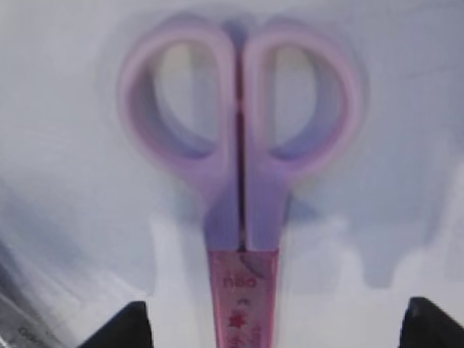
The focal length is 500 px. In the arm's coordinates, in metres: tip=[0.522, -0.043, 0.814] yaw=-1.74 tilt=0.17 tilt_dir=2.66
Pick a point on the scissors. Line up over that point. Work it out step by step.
Scissors: pixel (242, 248)
Where the gripper would land: (274, 279)
Error right in the image: about -0.008 m
Error up in the image: about 0.010 m
Image right, in the arm's axes = (cos(yaw), sin(yaw)) = (cos(-1.74), sin(-1.74)) = (-0.168, -0.986)
Image up, in the arm's axes = (-sin(yaw), cos(yaw)) = (0.986, -0.168)
Move = error right * image right + error up * image up = -0.008 * (-0.168, -0.986) + 0.010 * (0.986, -0.168) = (0.011, 0.006) m
Goal = tip + move = (0.522, -0.043) + (0.011, 0.006) = (0.533, -0.037) m
Length of the move = sqrt(0.011^2 + 0.006^2) = 0.013 m
Lined up before moving (within 0.02 m)? 0.013 < 0.02, so yes
